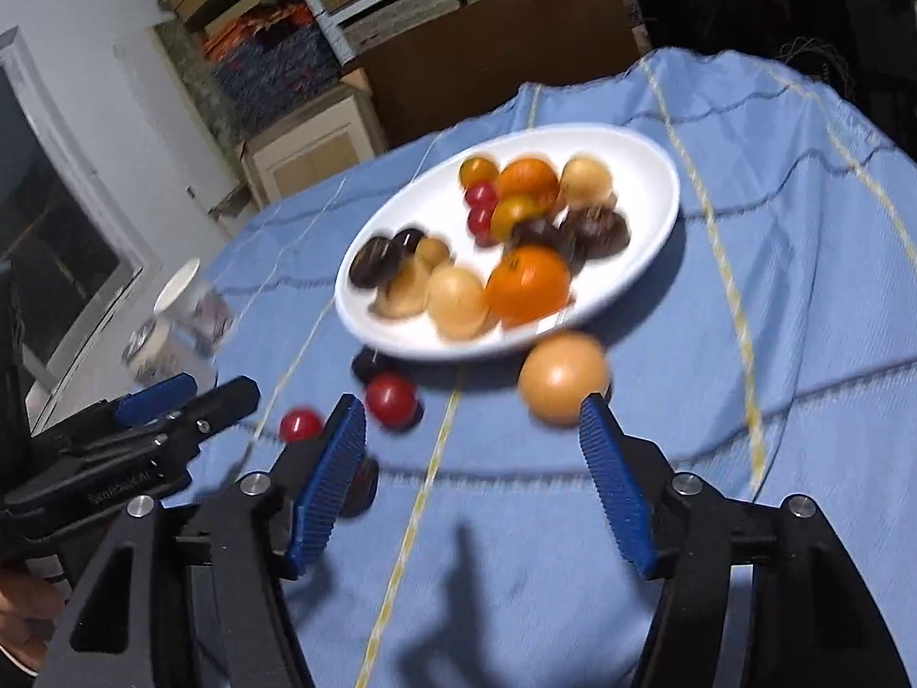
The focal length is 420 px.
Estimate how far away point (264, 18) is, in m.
1.31
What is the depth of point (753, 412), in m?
0.14
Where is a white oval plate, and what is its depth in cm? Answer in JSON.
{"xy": [647, 184], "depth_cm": 27.0}
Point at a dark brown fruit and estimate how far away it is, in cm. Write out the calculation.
Location: (598, 228)
Edge pixels: (577, 210), (619, 251)
Apparent size = sqrt((619 - 577)^2 + (251 - 210)^2) = 59 px
Physical size ≈ 3.6 cm
Depth = focal length * physical size / apparent size = 420 * 3.6 / 59 = 25.6 cm
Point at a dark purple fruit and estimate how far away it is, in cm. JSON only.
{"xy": [377, 262], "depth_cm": 25.6}
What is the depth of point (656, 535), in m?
0.06
